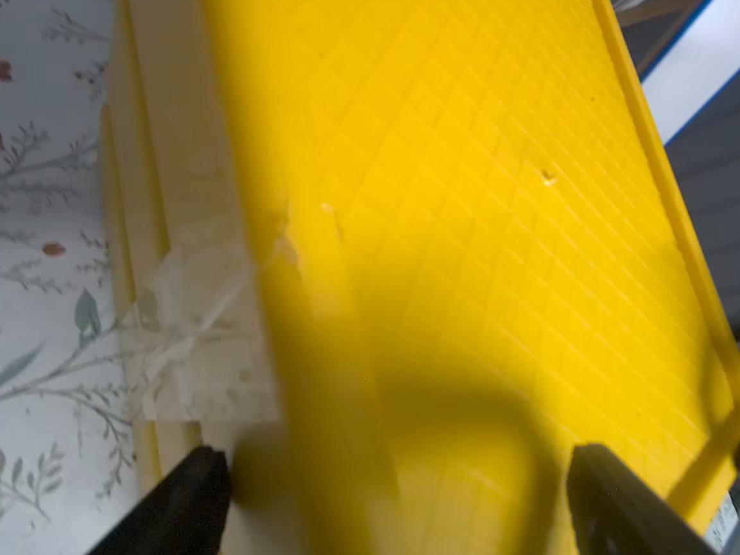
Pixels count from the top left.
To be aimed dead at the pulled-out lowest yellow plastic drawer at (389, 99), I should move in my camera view up.
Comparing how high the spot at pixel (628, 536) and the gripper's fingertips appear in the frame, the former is lower.
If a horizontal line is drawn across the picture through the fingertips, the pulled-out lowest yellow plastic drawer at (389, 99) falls above it.
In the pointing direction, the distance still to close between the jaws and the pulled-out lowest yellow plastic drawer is 35 mm.
